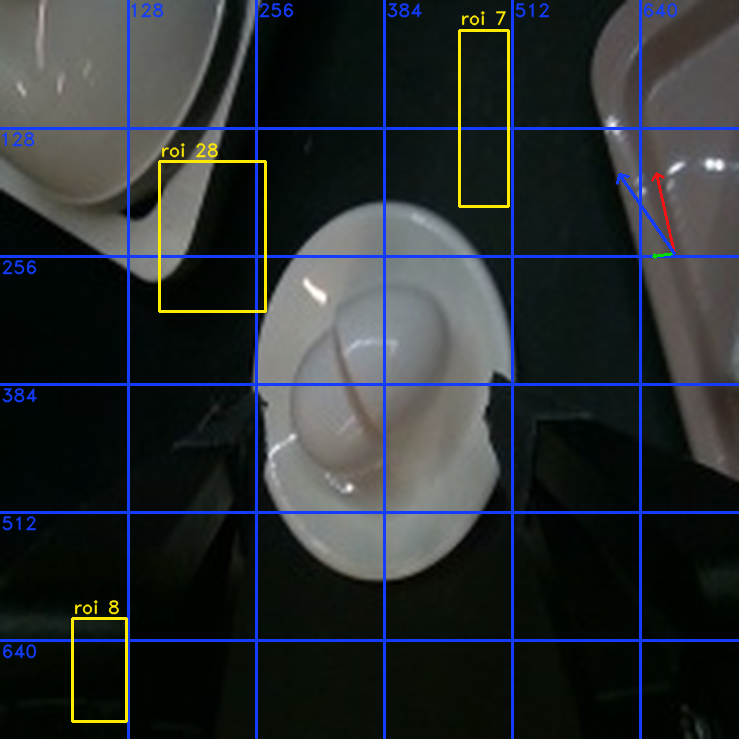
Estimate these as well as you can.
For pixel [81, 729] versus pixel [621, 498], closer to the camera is pixel [81, 729].
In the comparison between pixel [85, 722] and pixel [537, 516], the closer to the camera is pixel [85, 722].
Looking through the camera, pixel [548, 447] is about 4.4 inches away.
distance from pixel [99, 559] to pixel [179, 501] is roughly 0.6 inches
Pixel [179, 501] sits 3.6 inches from the camera.
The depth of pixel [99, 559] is 3.1 inches.
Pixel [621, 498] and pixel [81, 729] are 3.1 inches apart.
